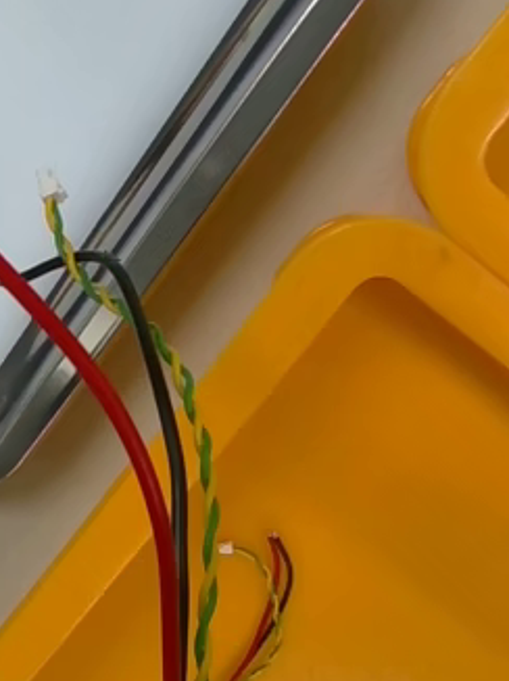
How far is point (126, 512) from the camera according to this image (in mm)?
220

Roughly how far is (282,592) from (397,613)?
0.139ft

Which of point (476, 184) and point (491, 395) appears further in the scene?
point (491, 395)

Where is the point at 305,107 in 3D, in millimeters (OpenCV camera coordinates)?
(15, -71, 258)

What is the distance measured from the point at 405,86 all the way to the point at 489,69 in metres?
0.068

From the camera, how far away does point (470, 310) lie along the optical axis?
204mm

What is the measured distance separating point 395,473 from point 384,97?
0.122 metres

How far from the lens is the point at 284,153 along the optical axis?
261mm

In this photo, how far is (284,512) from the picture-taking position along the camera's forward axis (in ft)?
0.947

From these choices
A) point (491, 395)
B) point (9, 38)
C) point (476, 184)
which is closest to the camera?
point (476, 184)

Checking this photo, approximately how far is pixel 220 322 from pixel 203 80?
76 mm

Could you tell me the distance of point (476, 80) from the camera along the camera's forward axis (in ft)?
0.627

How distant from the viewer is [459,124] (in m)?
0.193

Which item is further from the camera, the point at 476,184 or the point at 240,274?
the point at 240,274

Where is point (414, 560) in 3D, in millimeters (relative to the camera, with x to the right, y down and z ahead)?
(56, 78, 293)

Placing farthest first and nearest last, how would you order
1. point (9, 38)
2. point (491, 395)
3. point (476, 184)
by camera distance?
point (491, 395)
point (9, 38)
point (476, 184)

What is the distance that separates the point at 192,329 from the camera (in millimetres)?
276

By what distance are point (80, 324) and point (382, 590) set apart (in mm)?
144

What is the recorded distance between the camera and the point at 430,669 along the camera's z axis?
0.996ft

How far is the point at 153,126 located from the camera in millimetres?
257

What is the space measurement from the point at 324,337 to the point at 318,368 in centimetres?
1.1

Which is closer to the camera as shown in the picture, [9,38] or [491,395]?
[9,38]

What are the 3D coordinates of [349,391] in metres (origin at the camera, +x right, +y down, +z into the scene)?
(0.031, 0.017, 0.277)
